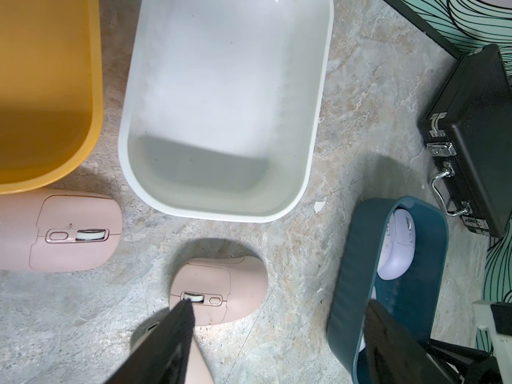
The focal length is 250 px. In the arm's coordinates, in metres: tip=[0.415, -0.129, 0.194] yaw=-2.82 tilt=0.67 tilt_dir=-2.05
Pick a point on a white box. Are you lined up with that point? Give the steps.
White box: pixel (216, 213)
Going straight down, the gripper lands at: (190, 217)
Offset right in the picture ≈ 0.009 m
Offset up in the picture ≈ 0.014 m
Picture right, in the arm's axes = (cos(yaw), sin(yaw)) = (cos(-2.82), sin(-2.82)) = (-0.949, -0.316)
Picture up, in the arm's axes = (-sin(yaw), cos(yaw)) = (0.316, -0.949)
Move = offset right · picture right + offset up · picture up = 0.009 · (-0.949, -0.316) + 0.014 · (0.316, -0.949) = (-0.004, -0.016) m
Target = tip + move = (0.415, -0.129) + (-0.004, -0.016) = (0.411, -0.145) m
Distance to move = √((-0.004)² + (-0.016)²) = 0.016 m
Lined up (within 0.02 m)? 0.016 < 0.02, so yes
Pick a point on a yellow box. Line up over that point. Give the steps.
Yellow box: pixel (7, 97)
Going straight down, the gripper lands at: (190, 217)
Offset right in the picture ≈ -0.130 m
Offset up in the picture ≈ 0.099 m
Picture right, in the arm's axes = (cos(yaw), sin(yaw)) = (cos(-2.82), sin(-2.82)) = (-0.949, -0.316)
Picture up, in the arm's axes = (-sin(yaw), cos(yaw)) = (0.316, -0.949)
Move = offset right · picture right + offset up · picture up = -0.130 · (-0.949, -0.316) + 0.099 · (0.316, -0.949) = (0.155, -0.053) m
Target = tip + move = (0.415, -0.129) + (0.155, -0.053) = (0.570, -0.182) m
Distance to move = √(0.155² + (-0.053)²) = 0.164 m
Lined up before the move (within 0.02 m)? 0.164 ≥ 0.02, so no
